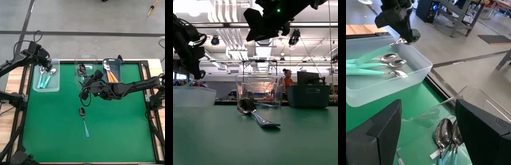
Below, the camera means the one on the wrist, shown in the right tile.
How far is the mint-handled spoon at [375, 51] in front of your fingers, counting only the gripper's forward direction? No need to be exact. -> 0.38 m
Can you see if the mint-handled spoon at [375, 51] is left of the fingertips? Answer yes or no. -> yes
